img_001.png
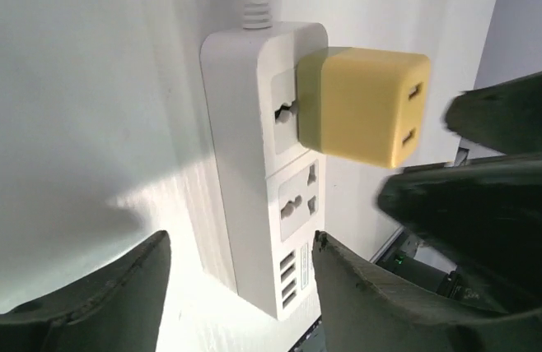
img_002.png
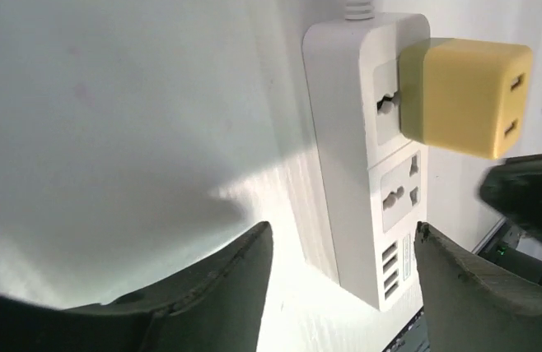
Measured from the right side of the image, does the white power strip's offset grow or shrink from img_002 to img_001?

Grow

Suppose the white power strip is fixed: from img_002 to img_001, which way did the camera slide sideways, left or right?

Right

